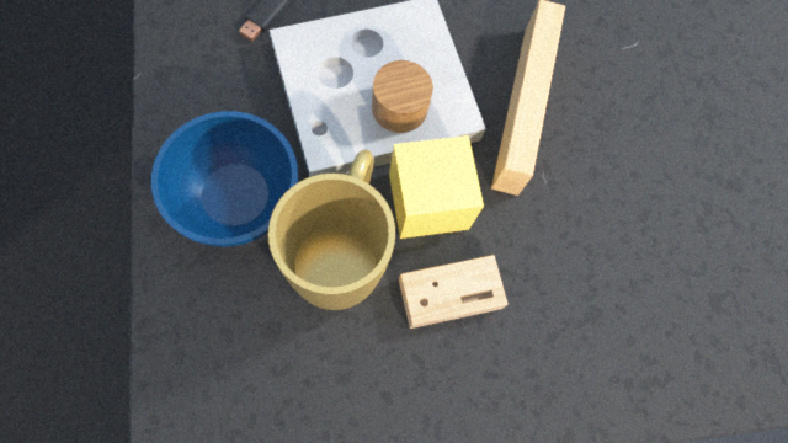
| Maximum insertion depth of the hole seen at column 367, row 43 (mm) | 11 |
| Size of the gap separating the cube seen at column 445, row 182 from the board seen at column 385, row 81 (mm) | 8 |
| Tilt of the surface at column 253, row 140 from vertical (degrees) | 32 |
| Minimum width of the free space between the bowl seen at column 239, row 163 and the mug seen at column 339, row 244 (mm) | 6 |
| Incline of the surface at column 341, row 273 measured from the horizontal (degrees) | 0 |
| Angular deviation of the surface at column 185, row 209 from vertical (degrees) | 37 |
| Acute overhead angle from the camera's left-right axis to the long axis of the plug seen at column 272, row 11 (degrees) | 57 |
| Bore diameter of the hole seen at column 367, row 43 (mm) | 24 |
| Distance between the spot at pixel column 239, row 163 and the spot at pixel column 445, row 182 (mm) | 149 |
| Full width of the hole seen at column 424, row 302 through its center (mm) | 6 |
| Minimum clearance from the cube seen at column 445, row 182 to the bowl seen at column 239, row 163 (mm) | 63 |
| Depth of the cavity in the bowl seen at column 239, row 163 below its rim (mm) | 34 |
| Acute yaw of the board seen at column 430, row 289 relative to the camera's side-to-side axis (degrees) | 13 |
